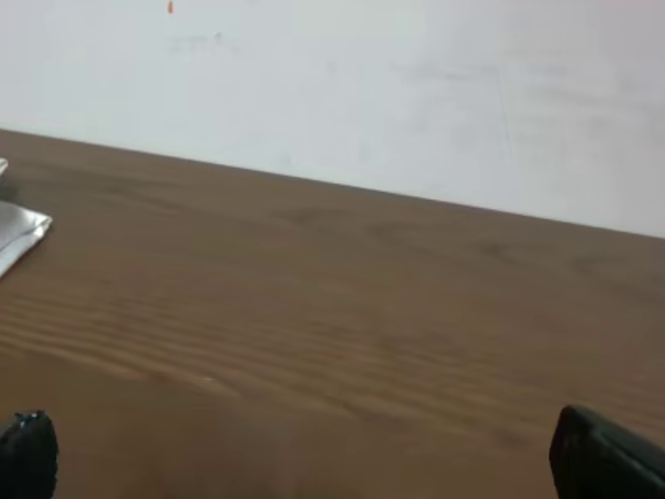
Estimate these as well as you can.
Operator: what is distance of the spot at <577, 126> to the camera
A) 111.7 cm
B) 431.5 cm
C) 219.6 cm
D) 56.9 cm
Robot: D)
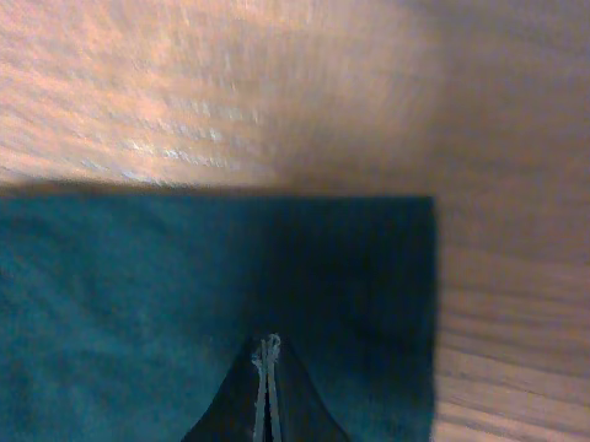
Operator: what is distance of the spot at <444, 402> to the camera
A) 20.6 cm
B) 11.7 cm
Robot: B)
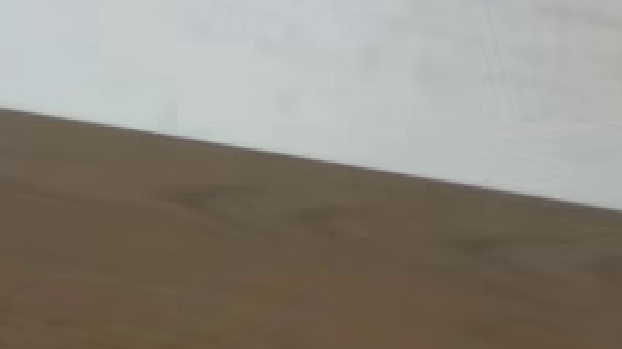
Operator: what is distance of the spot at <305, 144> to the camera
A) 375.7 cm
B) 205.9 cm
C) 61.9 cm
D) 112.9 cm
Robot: C)
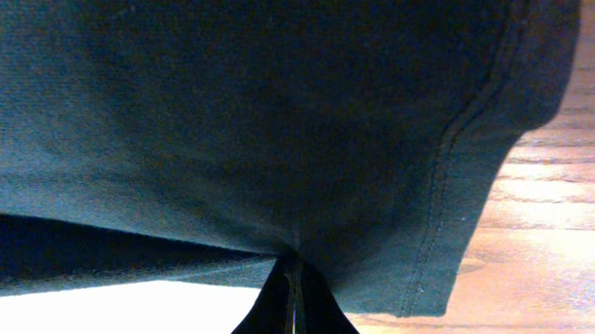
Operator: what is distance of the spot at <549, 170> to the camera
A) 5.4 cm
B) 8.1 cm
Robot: B)
